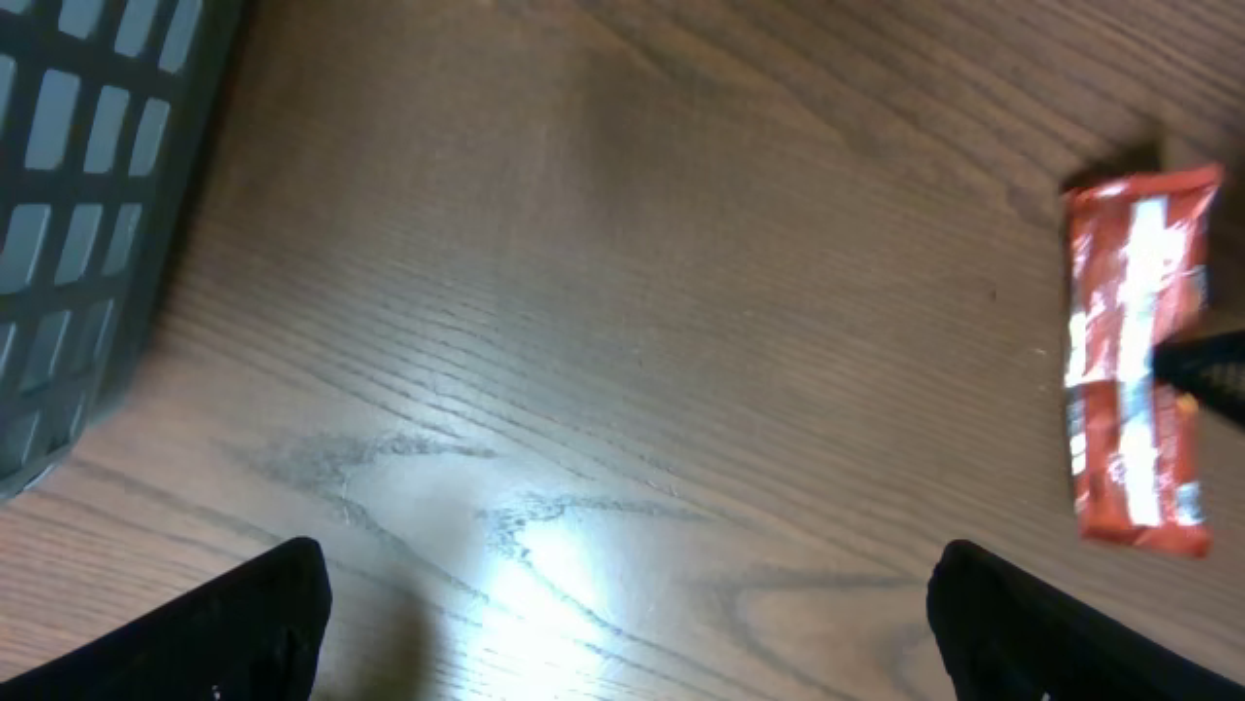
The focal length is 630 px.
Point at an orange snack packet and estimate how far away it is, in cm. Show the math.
Position in the image: (1135, 215)
Edges: (1132, 544), (1144, 176)
Span in the image = sqrt((1144 - 1132)^2 + (544 - 176)^2) = 368 px
True span: about 17.2 cm
Depth = focal length * true span / span in the image = 630 * 17.2 / 368 = 29.4 cm
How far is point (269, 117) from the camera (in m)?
0.259
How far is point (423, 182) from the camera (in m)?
0.268
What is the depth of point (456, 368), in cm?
28.4
